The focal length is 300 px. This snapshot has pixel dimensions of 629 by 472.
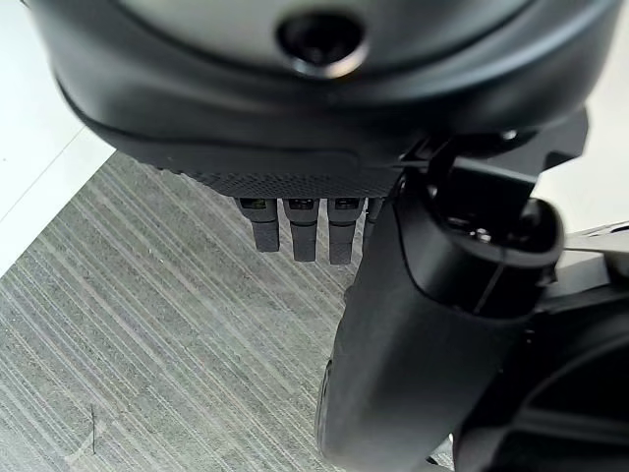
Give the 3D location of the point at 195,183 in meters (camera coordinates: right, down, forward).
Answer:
(-0.267, -0.127, 0.593)

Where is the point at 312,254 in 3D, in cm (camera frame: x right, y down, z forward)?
(-1.1, 0.4, 18.4)

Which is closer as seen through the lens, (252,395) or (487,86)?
(487,86)

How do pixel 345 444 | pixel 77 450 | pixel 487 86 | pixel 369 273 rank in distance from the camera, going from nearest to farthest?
pixel 487 86, pixel 369 273, pixel 345 444, pixel 77 450

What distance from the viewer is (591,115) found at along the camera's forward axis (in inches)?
13.88

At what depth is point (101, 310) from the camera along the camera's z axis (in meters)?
0.574

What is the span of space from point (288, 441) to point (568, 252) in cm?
62.1

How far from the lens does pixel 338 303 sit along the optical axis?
0.565 metres

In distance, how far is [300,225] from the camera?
149 millimetres

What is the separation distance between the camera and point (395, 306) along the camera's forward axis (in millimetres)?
62

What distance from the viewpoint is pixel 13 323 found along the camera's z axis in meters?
0.572

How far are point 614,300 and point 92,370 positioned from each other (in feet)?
2.468

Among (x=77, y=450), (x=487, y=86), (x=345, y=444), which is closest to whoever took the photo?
(x=487, y=86)

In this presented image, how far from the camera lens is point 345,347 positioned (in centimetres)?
8.0

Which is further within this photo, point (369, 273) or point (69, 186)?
point (69, 186)

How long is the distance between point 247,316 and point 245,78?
56.3cm

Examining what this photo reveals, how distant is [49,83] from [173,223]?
10.88 inches

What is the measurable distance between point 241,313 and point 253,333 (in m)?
0.045

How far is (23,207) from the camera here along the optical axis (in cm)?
54.0

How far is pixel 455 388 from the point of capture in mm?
63

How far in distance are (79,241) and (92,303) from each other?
12.4 cm

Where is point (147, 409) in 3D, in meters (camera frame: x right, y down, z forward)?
(-0.341, 0.304, 0.561)
